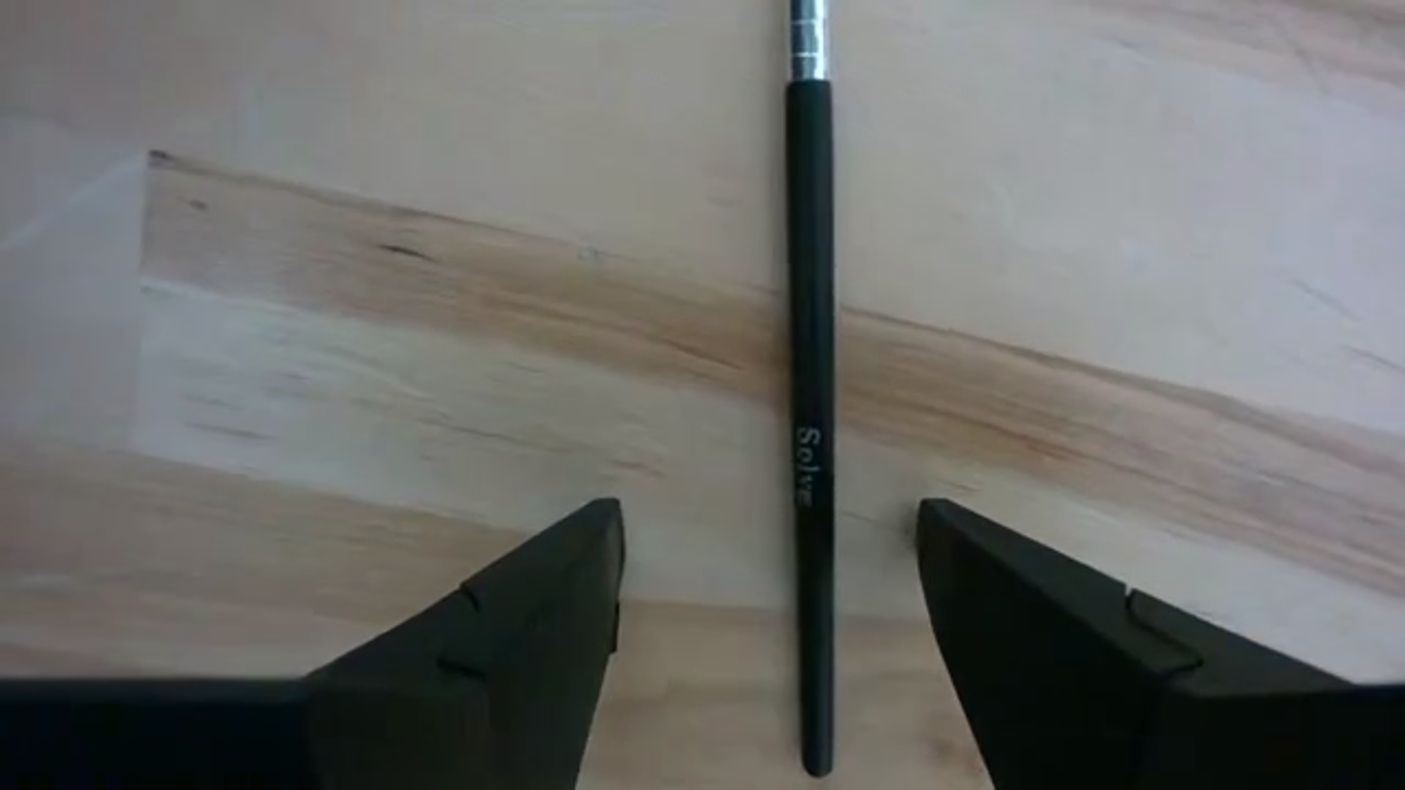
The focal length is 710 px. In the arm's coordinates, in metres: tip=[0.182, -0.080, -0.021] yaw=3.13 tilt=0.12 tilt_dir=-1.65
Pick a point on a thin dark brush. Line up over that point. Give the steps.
Thin dark brush: at (811, 396)
Spot straight below the gripper: (772, 516)
Error right in the image: about 0.005 m
Error up in the image: about 0.020 m
Image right, in the arm's axes = (cos(yaw), sin(yaw)) = (cos(3.13), sin(3.13)) = (-1.000, 0.012)
Image up, in the arm's axes = (-sin(yaw), cos(yaw)) = (-0.012, -1.000)
Move = error right * image right + error up * image up = 0.005 * (-1.000, 0.012) + 0.020 * (-0.012, -1.000) = (-0.005, -0.020) m
New position = tip + move = (0.182, -0.080) + (-0.005, -0.020) = (0.177, -0.100) m
Length of the move = sqrt((-0.005)^2 + (-0.020)^2) = 0.021 m
Lined up before moving (within 0.02 m)? 0.021 >= 0.02, so no
